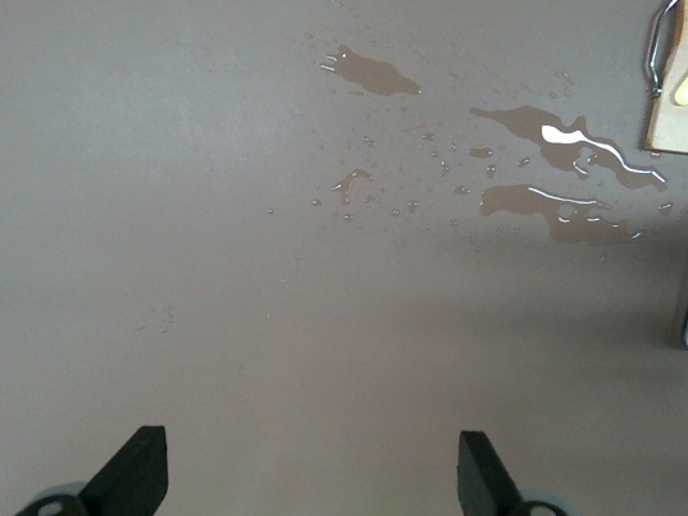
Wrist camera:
<question>Estimate the camera's range to the scale at <382, 56>. Measure in mm. Digits only. If something is missing from the image, reply 'can't see it'.</question>
<answer>can't see it</answer>
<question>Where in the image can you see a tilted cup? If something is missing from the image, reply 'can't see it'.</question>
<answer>can't see it</answer>
<question>Where in the image do you see any spilled liquid puddles, and how far from the camera (in mm)? If something is missing from the image, reply 'can't see it'.</question>
<answer><565, 137>, 591 millimeters</answer>
